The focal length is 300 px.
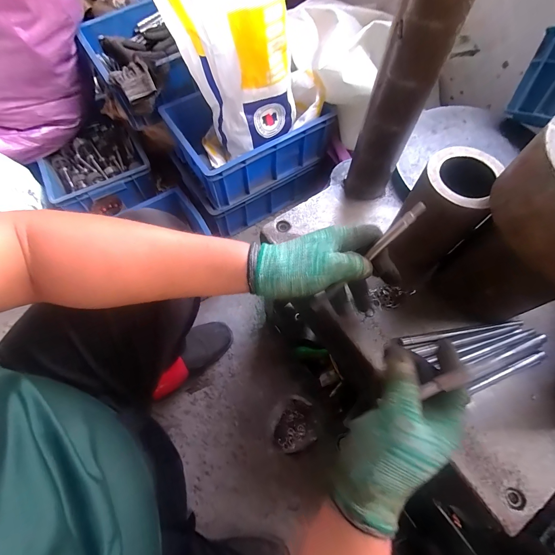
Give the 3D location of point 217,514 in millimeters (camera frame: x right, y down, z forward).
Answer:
(-136, 537, 681)

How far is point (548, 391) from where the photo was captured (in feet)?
1.205

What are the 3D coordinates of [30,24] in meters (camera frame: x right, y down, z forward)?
(-0.538, -0.551, 0.656)

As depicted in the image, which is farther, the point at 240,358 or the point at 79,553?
the point at 240,358

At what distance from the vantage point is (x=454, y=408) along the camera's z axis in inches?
9.68

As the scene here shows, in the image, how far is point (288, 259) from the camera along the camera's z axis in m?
0.301

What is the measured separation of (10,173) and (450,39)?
1.080 meters

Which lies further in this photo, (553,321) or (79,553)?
(553,321)

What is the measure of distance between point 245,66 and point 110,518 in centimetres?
76.6

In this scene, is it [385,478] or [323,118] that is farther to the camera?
[323,118]

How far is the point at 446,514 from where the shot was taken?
463mm

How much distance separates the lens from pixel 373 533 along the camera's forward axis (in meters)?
0.225

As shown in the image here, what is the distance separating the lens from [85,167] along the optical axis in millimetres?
949

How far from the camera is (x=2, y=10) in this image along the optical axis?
2.079ft

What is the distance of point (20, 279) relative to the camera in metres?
0.295

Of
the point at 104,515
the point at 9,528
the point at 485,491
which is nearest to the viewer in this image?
the point at 9,528

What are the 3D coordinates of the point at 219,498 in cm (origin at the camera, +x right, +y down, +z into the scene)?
(-13.4, 50.9, 69.4)

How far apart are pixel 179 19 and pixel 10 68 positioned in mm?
472

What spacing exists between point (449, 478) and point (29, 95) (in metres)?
1.233

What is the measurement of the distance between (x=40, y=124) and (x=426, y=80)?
3.312 feet

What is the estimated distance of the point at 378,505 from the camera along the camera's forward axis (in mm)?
231

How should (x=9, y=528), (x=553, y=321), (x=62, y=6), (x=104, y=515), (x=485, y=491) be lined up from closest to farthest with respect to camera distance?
(x=9, y=528), (x=104, y=515), (x=485, y=491), (x=553, y=321), (x=62, y=6)

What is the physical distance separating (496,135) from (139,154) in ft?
3.171
